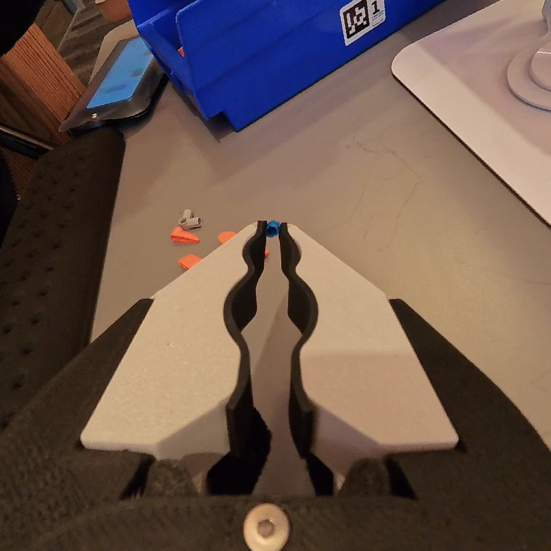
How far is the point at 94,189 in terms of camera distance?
0.327 m

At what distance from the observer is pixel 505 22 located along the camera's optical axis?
0.931 ft

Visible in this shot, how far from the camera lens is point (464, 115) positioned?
0.249 m

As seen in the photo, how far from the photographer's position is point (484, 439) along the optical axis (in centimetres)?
6.6

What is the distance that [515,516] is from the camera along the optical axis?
0.056m

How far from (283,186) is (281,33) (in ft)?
0.379

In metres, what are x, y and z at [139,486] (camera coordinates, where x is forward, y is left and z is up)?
(0.060, 0.021, -0.032)

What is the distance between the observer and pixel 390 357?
0.080 meters

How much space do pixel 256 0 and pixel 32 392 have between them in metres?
0.284

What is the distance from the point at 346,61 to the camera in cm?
33.0

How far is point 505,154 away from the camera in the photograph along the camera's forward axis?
22.3 centimetres

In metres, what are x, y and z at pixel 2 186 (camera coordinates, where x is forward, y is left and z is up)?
(0.370, 0.265, 0.087)

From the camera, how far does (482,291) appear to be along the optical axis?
0.189 metres

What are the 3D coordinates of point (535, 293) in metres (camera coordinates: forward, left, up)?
(0.180, -0.120, -0.007)
